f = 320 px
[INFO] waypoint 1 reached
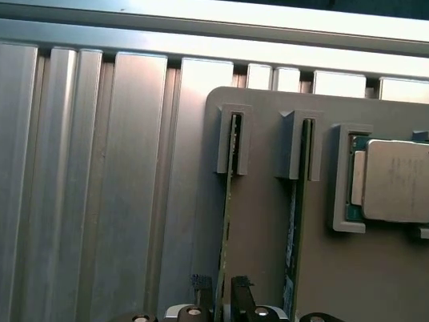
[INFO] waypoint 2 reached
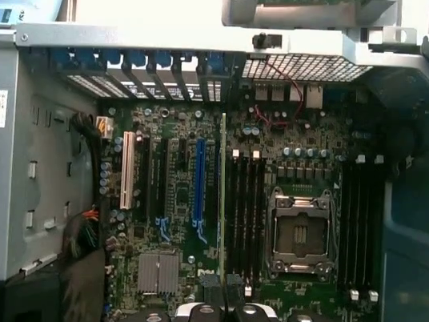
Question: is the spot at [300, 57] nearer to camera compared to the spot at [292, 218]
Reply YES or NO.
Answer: YES

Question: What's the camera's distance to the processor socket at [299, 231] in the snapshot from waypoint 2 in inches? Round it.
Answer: 14 inches

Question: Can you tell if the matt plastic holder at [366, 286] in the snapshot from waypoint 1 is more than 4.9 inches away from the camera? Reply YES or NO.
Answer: YES

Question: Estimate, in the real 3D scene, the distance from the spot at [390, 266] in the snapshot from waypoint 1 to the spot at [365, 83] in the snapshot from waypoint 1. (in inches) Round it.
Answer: 4 inches

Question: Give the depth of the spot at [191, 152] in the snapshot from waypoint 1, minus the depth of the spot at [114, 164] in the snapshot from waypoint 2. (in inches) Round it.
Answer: -7 inches

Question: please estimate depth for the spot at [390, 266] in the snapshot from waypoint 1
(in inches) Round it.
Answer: 7 inches

